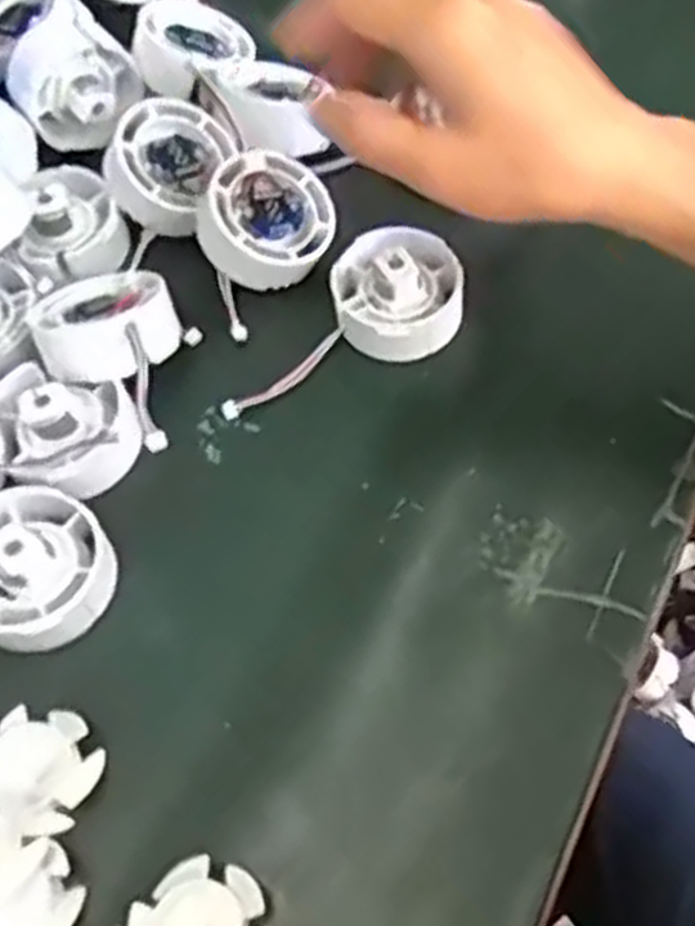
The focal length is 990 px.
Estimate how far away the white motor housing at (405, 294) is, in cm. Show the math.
Endpoints: (396, 226), (396, 363)
Actual size ≈ 5.9 cm
Size in pixels = 363 - 226 = 137 px
Distance from the camera = focal length * actual size / size in pixels = 990 * 5.9 / 137 = 42.6 cm
